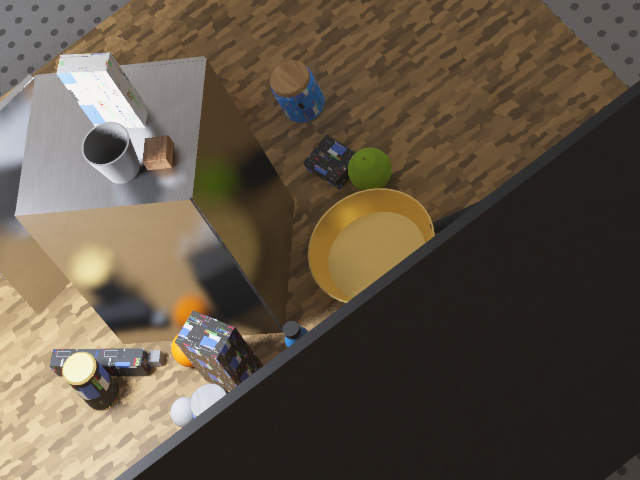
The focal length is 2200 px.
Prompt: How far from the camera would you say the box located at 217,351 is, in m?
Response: 3.85 meters.

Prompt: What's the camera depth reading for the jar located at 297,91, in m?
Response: 4.14 meters.

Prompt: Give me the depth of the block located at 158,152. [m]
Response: 3.63 meters.

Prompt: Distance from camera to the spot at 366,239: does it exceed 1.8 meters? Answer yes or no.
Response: Yes.

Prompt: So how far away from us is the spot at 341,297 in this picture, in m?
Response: 3.99 meters.

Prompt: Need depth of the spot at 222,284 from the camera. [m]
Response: 3.87 meters.

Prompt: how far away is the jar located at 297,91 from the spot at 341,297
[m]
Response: 0.42 meters.

